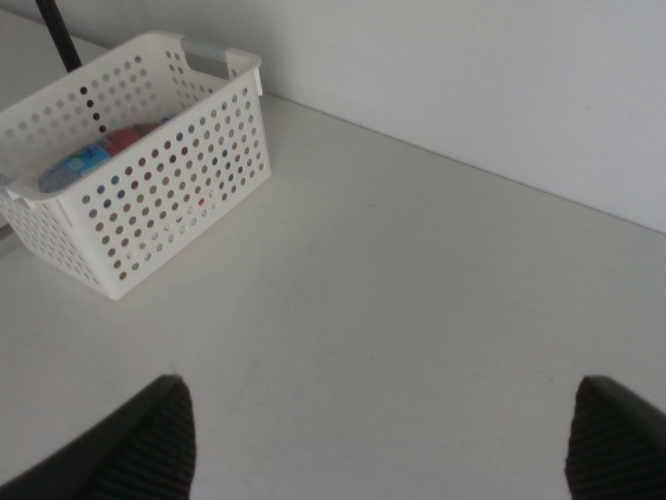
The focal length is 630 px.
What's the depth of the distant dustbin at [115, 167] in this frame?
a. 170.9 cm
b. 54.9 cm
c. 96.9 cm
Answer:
b. 54.9 cm
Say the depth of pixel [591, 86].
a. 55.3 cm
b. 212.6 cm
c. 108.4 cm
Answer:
a. 55.3 cm
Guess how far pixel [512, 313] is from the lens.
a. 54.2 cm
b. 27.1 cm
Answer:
a. 54.2 cm
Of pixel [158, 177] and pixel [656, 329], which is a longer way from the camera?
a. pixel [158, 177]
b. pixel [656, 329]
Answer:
a. pixel [158, 177]
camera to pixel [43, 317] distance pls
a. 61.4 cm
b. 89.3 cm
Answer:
a. 61.4 cm
